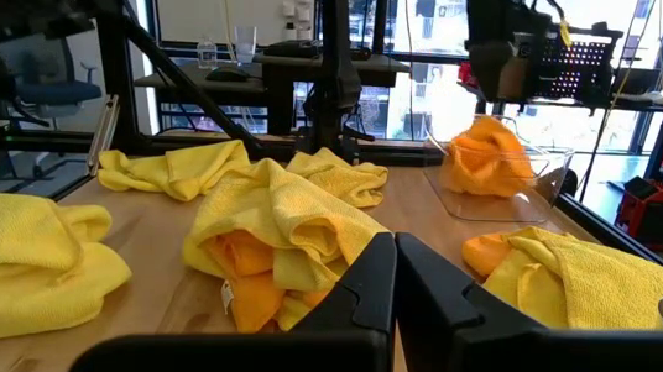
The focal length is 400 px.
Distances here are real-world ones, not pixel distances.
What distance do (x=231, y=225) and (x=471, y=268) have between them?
267 mm

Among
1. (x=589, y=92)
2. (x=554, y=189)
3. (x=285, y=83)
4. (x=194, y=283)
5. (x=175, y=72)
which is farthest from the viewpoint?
(x=589, y=92)

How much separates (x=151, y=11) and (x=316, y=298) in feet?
10.544

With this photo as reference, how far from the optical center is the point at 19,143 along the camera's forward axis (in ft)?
2.446

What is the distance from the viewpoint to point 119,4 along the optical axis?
2.199 feet

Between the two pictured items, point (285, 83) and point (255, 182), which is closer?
point (255, 182)

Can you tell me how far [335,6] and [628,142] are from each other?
400.8cm

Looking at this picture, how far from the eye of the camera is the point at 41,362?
0.308 metres

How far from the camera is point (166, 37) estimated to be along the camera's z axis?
3.035 metres

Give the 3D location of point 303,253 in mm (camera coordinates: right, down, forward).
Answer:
(-21, 53, 315)

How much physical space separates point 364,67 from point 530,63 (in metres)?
1.369

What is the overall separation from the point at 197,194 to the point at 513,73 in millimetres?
1848

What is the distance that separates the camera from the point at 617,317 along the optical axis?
29.3 cm

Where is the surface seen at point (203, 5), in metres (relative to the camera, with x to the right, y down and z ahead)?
(-0.918, -1.301, 2.937)

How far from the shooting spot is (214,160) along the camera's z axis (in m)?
0.652

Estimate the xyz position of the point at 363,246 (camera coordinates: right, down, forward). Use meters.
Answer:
(0.026, 0.048, 0.320)

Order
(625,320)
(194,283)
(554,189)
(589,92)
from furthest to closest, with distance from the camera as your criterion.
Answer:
(589,92), (554,189), (194,283), (625,320)

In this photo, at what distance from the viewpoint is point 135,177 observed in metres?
0.633

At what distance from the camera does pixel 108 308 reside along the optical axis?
36.4 cm

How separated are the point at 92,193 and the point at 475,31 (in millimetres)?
591

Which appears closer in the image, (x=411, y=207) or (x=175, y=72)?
(x=411, y=207)

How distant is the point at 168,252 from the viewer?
45.4 centimetres

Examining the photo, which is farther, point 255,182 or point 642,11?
point 642,11
